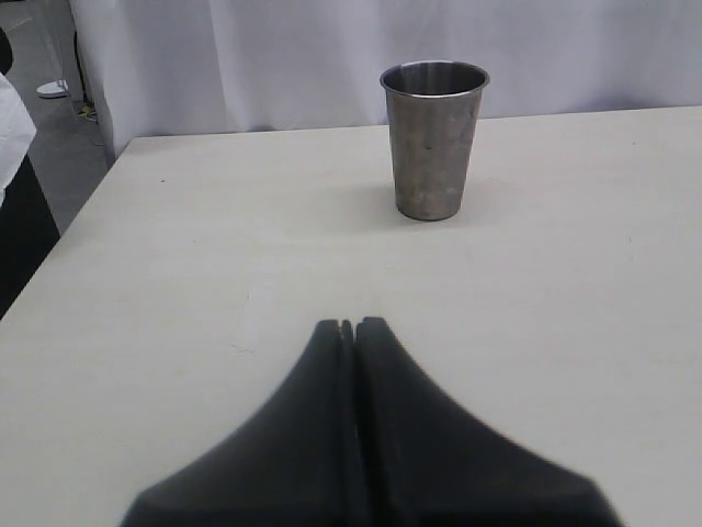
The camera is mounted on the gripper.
Query: Does the point at (100, 507) fall at a range of less than 200 mm from the camera?
Result: No.
Query: How far from the point at (700, 30) is the point at (154, 247) (mm)? No need to be exact.
Result: Roughly 654 mm in a straight line.
Query: Is the point at (661, 327) less than 200 mm away from where the picture was taken?
Result: No.
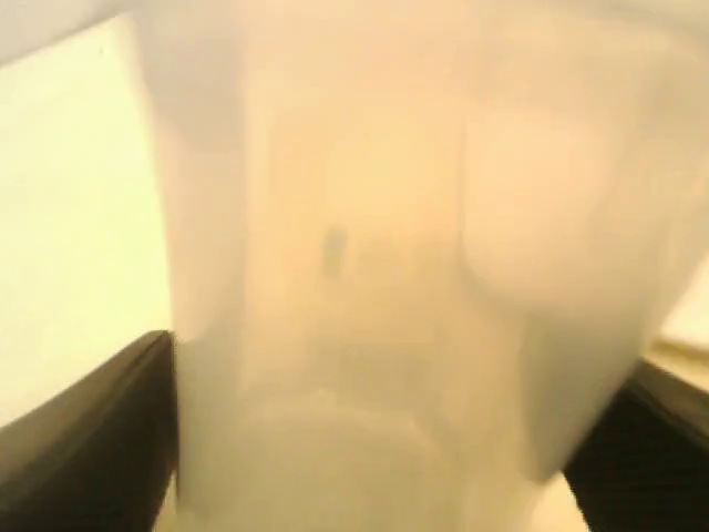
Query: Does the point at (47, 77) fall at a range of less than 200 mm from the camera?
Result: No.
Query: How far from the point at (654, 514) is the point at (584, 464) (mm)? No need to be exact.
Result: Roughly 22 mm in a straight line.
Query: Is the point at (584, 464) less than 50 mm away from where the picture was taken?
Result: No.
